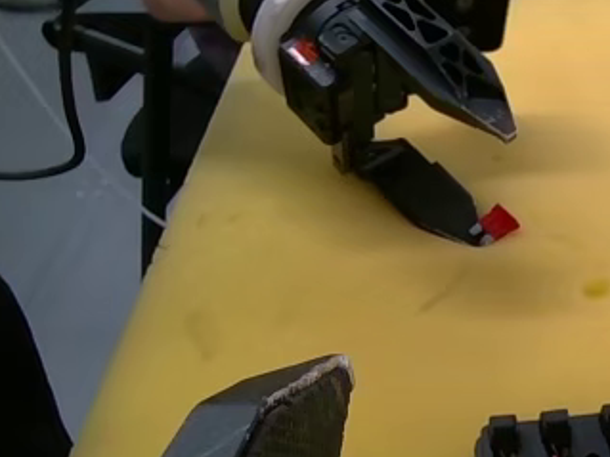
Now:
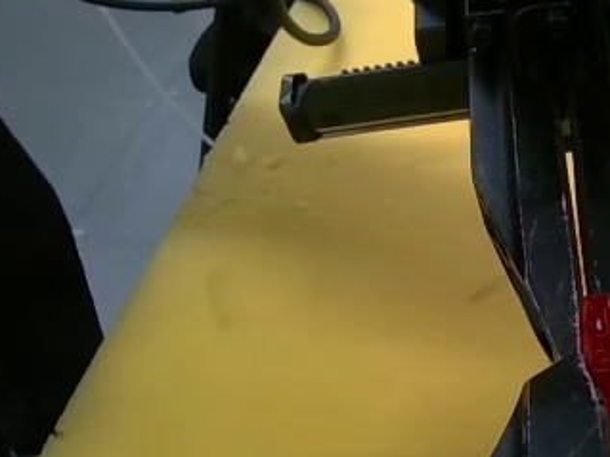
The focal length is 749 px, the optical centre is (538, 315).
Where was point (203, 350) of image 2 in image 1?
[191, 377]
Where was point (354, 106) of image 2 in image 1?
moved
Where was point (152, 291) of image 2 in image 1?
[137, 334]
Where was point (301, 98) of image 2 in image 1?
moved
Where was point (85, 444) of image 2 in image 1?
out of view
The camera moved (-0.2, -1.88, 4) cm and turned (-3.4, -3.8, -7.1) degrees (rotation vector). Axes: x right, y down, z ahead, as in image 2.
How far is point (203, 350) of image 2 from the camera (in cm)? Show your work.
Match in image 1: (191, 377)
Lens distortion: small
With the camera's turn undone = (191, 377) rotated by (3.4, 3.8, 7.1) degrees = (248, 292)
Disparity in y = 292 - 350 = -58 px
Pixels from centre = 292 - 315 = -23 px
Depth = (focal length · move down - pixels from centre · move ahead) / disparity = (749 · (-1.88) - (-23) · 4) / (-58) = (-1408.12 - (-92)) / (-58) = -1316.12 / (-58) = 22.7 cm
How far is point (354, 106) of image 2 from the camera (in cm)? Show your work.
Match in image 1: it moved, so can't triangulate
Estimated depth ≈ 15.6 cm
